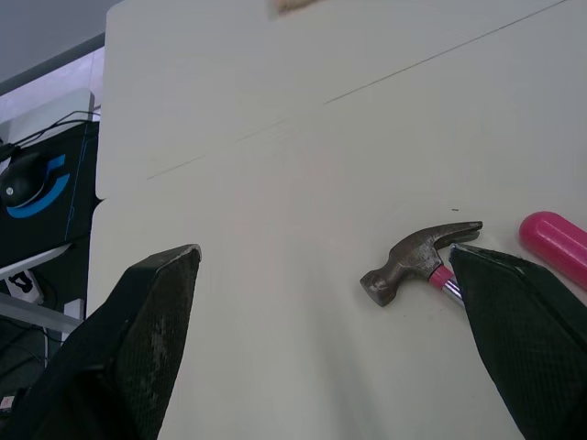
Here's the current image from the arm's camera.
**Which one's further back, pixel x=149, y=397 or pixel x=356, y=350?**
pixel x=356, y=350

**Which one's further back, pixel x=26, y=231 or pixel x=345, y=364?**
pixel x=26, y=231

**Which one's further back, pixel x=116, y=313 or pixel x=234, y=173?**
pixel x=234, y=173

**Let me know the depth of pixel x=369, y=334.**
20.7 cm

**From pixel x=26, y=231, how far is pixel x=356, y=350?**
50.5 cm

